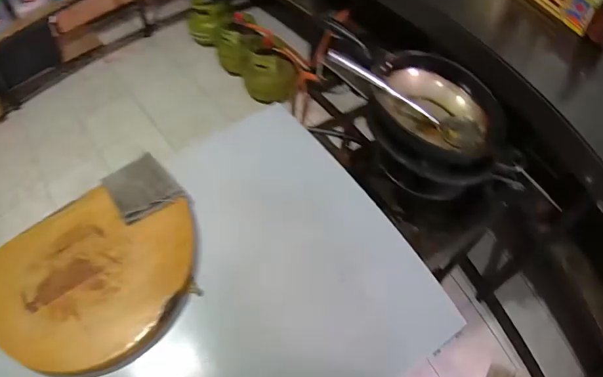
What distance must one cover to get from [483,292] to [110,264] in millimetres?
1281

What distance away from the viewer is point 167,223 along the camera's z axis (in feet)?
2.127

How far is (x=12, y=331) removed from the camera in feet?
1.713

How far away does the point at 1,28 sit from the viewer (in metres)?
1.468

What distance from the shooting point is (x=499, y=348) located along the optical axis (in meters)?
1.223

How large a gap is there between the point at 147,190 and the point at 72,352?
1.011ft

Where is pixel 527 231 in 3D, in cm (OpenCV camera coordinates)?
(74.1, 9.5, 116.0)

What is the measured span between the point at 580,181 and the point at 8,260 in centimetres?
137.2

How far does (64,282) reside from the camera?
57.2cm

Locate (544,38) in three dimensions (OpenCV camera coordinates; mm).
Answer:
(760, -493, 1019)

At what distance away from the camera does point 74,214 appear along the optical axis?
2.118 ft

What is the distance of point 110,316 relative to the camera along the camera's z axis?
0.553 m

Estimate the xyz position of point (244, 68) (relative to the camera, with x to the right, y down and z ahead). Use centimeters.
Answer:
(-23.0, -54.0, 173.0)

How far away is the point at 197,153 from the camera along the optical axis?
715mm

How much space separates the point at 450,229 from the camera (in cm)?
95.0
